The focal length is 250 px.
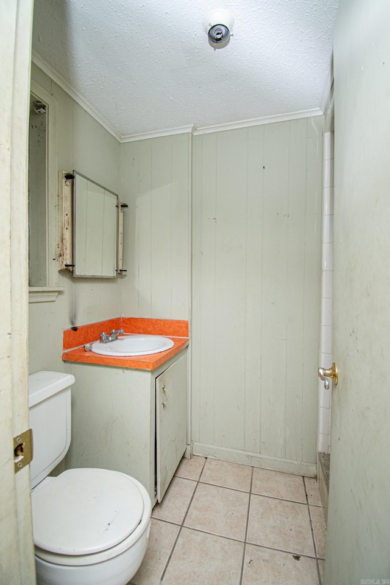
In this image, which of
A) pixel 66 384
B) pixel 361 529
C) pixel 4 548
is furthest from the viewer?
pixel 66 384

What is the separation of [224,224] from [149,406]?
1272 mm

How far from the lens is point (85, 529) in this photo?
0.83 m

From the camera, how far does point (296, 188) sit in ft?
5.48

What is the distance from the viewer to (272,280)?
5.65 ft

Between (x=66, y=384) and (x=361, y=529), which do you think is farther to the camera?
(x=66, y=384)

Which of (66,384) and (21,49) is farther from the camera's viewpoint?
(66,384)

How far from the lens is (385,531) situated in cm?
43

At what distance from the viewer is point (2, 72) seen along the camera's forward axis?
43 centimetres

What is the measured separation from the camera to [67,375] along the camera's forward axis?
125 centimetres

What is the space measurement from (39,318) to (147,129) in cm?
153

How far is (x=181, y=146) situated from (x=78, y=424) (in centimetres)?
196

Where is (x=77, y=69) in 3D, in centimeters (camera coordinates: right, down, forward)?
(-62, -118, 133)

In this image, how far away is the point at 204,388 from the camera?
6.12 feet

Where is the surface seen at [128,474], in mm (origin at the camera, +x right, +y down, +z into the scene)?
(-360, 993, 1373)

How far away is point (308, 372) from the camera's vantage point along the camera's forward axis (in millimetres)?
1669

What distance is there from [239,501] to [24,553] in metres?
1.37

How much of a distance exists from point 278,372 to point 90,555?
132cm

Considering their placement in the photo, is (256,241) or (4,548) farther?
(256,241)

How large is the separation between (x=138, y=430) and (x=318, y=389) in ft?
3.74

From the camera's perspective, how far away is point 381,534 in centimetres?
44

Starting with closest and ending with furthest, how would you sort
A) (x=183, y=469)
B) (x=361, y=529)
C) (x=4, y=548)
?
(x=4, y=548) → (x=361, y=529) → (x=183, y=469)

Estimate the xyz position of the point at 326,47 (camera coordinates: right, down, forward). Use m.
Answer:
(0.62, -1.16, 1.19)
